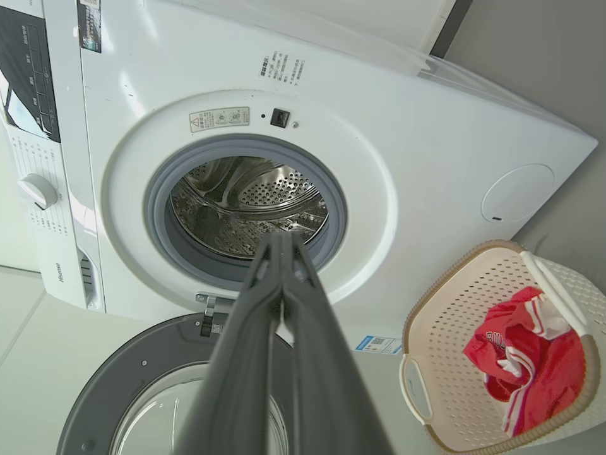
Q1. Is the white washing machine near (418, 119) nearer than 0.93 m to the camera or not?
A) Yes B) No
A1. A)

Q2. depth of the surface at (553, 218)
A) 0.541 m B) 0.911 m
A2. A)

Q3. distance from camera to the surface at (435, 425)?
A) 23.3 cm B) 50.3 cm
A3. B)

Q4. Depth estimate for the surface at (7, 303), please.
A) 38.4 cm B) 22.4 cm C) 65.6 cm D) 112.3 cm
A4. D)

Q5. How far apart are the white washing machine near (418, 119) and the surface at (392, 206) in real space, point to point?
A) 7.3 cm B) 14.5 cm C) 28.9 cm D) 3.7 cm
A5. B)

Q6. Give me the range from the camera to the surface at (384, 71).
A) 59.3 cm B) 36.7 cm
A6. B)

